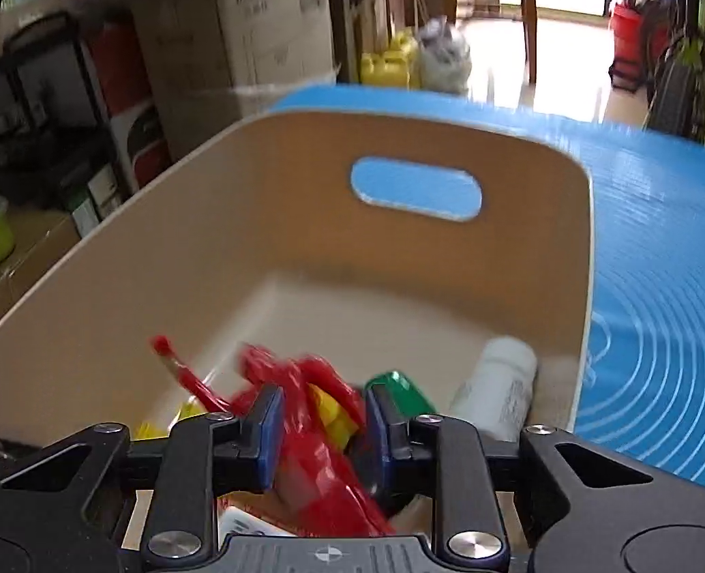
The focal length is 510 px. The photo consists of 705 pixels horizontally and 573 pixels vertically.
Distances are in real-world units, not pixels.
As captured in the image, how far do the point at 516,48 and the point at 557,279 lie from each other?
220.5 cm

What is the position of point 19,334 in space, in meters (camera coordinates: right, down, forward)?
(-0.137, 0.020, 0.178)

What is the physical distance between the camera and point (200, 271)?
0.282 metres

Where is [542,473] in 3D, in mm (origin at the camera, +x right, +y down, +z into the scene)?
(32, 31, 76)

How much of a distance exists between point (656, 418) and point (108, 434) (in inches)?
10.84

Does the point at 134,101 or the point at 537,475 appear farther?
the point at 134,101

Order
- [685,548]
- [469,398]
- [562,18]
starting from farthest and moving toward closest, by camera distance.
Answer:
1. [562,18]
2. [469,398]
3. [685,548]

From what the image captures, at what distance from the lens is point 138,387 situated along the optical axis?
250mm

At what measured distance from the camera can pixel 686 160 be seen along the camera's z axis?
0.448m

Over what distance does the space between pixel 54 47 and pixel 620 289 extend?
997mm

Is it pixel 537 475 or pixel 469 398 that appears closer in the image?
pixel 537 475

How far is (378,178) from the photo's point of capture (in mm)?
448

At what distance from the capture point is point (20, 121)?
93.0 centimetres

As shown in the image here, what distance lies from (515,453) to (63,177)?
42.14 inches

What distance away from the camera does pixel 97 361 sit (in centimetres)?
22.2

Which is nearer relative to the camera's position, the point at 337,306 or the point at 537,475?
the point at 537,475

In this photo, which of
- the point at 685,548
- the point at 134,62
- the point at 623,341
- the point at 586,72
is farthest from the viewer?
the point at 586,72

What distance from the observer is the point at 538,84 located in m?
1.788

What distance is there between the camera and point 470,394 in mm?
232

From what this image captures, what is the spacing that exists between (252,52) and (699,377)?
0.923 meters

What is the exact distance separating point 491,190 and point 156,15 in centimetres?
89.1

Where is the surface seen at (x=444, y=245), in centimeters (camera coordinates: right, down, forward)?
(5.5, -2.4, 30.2)

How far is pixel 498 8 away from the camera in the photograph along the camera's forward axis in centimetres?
208.2
